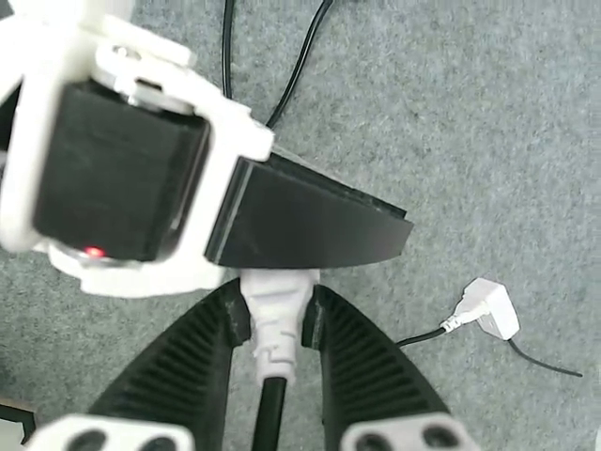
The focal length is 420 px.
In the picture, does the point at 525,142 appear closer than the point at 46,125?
No

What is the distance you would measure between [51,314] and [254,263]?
0.214 metres

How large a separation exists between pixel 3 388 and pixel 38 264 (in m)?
0.079

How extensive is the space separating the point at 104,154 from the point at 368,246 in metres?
0.078

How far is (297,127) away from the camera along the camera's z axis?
30.1 cm

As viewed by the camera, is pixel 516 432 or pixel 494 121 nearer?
pixel 494 121

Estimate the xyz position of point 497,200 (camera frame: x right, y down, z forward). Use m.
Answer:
(0.163, -0.022, 0.369)

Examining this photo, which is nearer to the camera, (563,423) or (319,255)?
(319,255)

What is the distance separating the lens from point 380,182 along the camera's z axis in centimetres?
32.9

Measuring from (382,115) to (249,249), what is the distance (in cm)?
24.6

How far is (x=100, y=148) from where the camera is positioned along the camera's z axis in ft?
0.290

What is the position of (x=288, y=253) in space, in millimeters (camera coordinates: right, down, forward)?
(-6, 7, 113)

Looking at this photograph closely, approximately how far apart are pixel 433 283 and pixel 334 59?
0.194 m

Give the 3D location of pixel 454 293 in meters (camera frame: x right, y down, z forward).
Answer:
(0.124, 0.058, 0.363)

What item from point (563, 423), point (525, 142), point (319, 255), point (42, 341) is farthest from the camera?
point (563, 423)

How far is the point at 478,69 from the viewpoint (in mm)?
348

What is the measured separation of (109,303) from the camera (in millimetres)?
271

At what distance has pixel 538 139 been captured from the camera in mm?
377

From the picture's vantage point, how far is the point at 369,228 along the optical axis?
0.130 m

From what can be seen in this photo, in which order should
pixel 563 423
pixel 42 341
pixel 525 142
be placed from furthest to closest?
pixel 563 423, pixel 525 142, pixel 42 341

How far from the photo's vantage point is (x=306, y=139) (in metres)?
0.305

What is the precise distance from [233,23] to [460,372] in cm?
33.2

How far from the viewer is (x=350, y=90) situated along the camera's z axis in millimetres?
313
